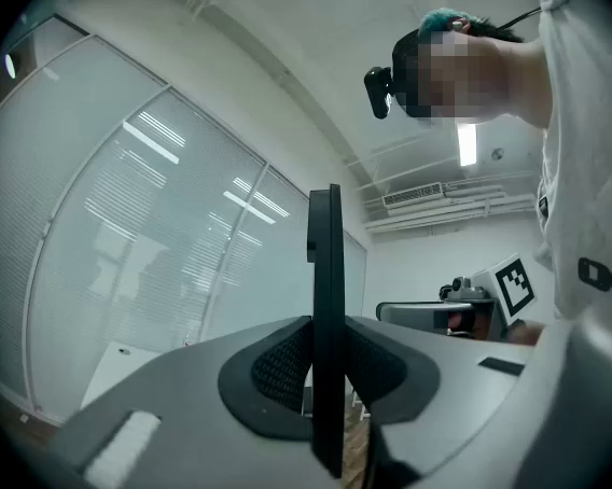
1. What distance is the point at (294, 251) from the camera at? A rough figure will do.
Roughly 61 inches from the viewpoint.
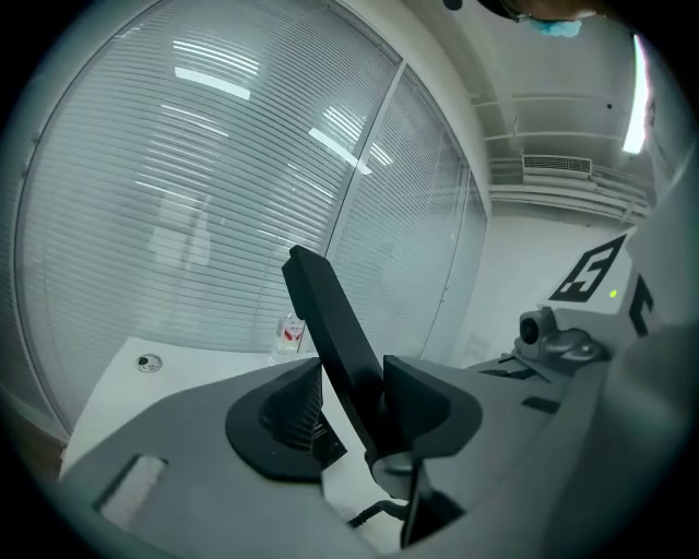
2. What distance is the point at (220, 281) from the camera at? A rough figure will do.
Roughly 15 inches from the viewpoint.
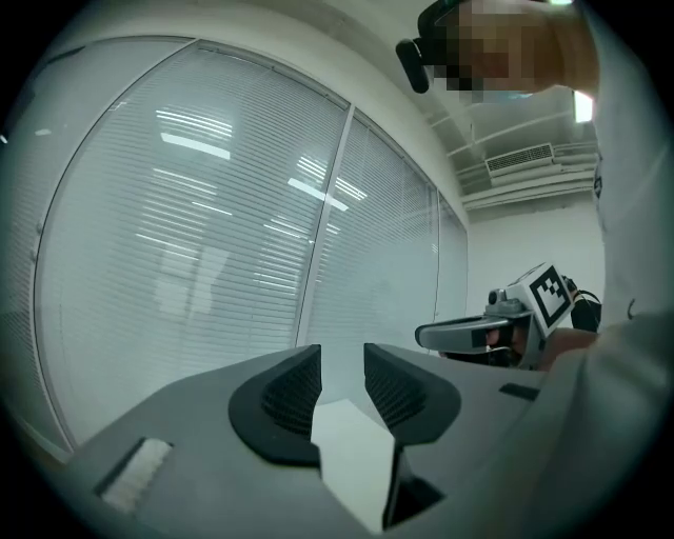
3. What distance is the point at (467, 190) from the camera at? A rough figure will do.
Roughly 77 inches from the viewpoint.
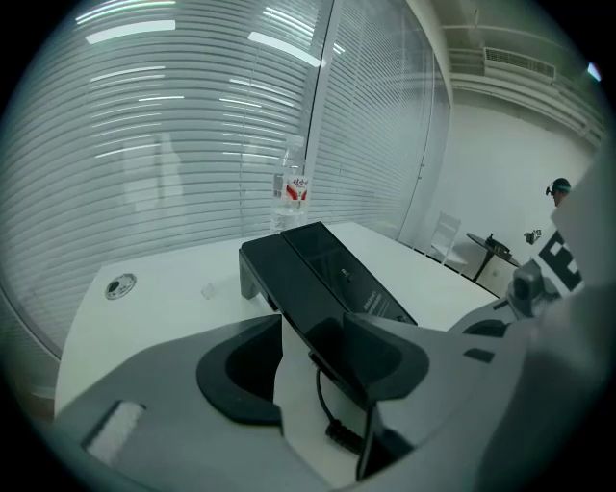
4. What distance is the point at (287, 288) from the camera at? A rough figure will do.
Roughly 5 inches from the viewpoint.
